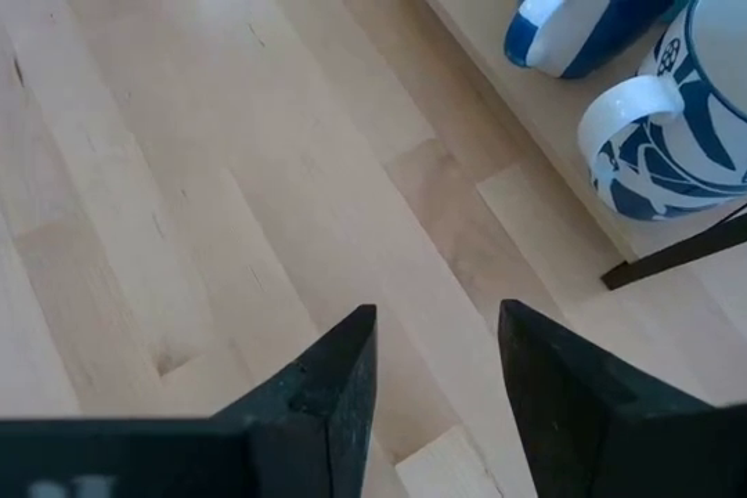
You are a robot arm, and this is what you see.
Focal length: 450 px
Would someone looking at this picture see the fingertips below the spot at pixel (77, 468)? no
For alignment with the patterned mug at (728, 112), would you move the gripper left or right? right
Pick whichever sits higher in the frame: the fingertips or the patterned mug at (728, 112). the patterned mug at (728, 112)
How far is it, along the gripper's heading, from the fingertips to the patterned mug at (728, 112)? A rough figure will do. 75 mm
